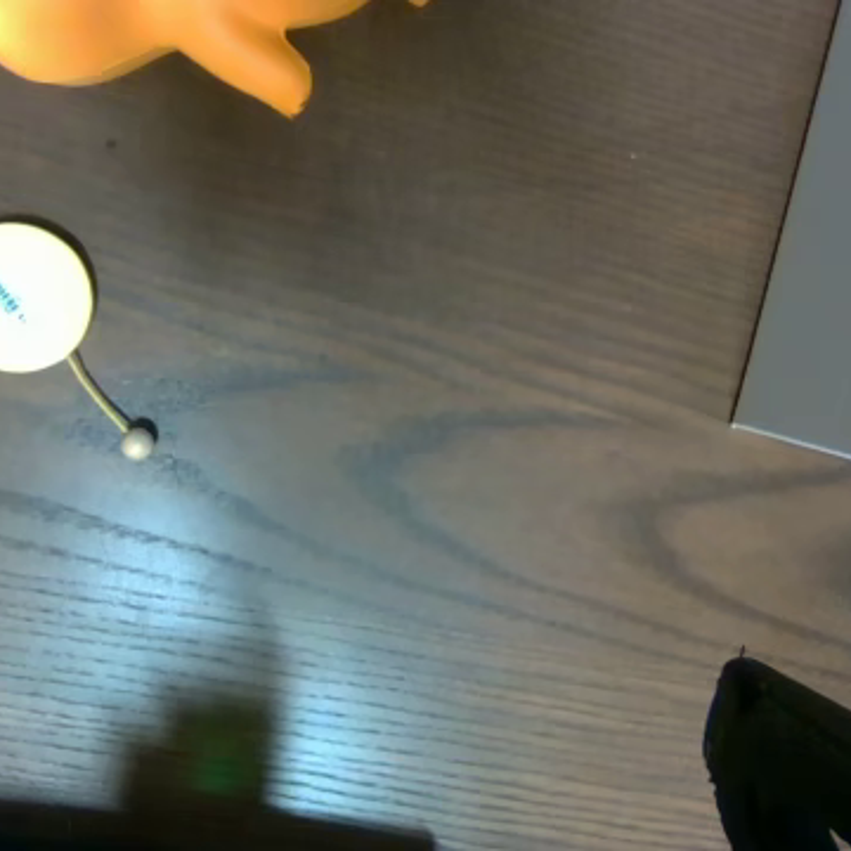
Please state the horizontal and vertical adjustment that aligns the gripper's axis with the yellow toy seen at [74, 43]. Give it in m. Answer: left by 0.071 m and up by 0.074 m
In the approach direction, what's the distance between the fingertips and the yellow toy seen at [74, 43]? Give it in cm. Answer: 16.4 cm
